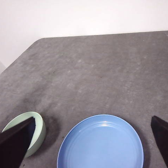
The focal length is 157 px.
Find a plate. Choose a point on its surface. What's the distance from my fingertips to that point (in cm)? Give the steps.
Where the fingertips would meet: pixel (94, 121), depth ≈ 12.3 cm
Plate: pixel (100, 143), depth ≈ 39.2 cm
Forward = object depth - fingertip depth = 39.2 - 12.3 = 26.9 cm
Right of the fingertips ≈ 1.9 cm
Down from the fingertips ≈ 12.0 cm
Total distance = √(forward² + right² + down²) = √(26.9² + 1.9² + 12.0²) = 29.5 cm
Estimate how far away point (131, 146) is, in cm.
36.4
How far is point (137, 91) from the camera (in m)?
0.477
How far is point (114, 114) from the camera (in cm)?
44.6
